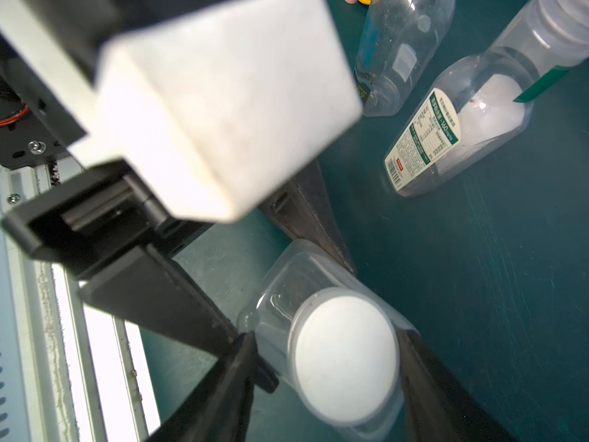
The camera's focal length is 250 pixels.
lateral correction for the round white plastic screw cap near (344,360) (cm; count right as positive): +0.7
